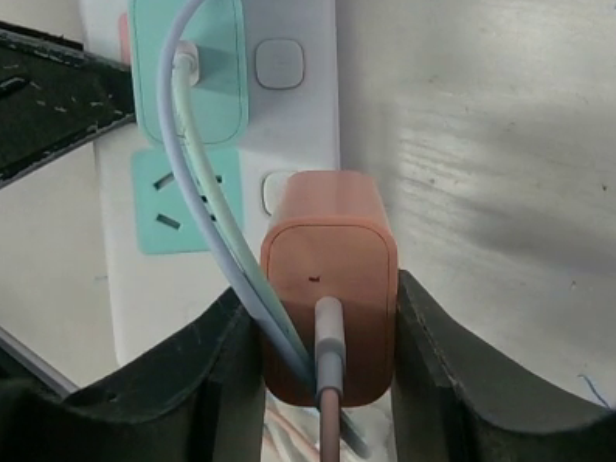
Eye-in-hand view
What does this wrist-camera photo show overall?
Dark gripper fingers hold an orange-pink plug with a cord over a pale work surface. Beside it is a white power strip with mint-green socket areas and pale square buttons, and a mint-green plug with a pale cord sits on the strip. Another dark, arm-like object reaches in from the upper left.
Please tell me the depth of point (x=183, y=206) as seen from the camera. Use centimeters. Return JSON.
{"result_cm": 19.8}
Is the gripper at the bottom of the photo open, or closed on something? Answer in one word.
Closed
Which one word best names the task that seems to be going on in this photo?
Plugging
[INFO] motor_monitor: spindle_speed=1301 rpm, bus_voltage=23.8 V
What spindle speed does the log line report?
1301 rpm
Looking at this photo, is the green outlet located at (x=171, y=203) or the teal plug located at (x=186, y=55) farther from where the picture was taken? Return JSON.
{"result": "green outlet"}
